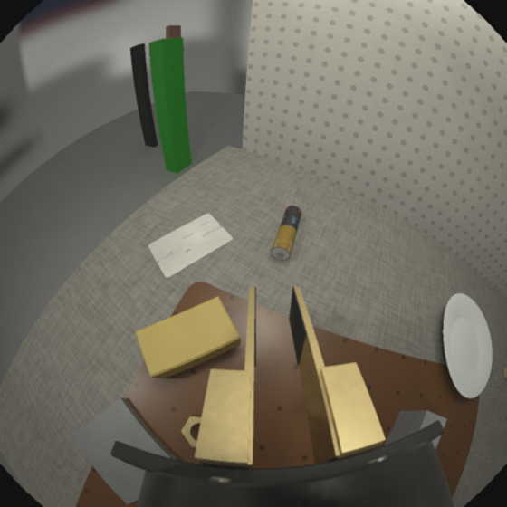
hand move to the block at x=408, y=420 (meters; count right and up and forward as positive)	+0.13, -0.10, -0.06
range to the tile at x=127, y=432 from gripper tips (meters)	0.16
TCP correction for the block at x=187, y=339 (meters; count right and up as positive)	-0.06, -0.04
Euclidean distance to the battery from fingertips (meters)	0.11
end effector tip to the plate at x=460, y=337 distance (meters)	0.28
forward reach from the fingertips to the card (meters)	0.11
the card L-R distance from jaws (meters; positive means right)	-0.09
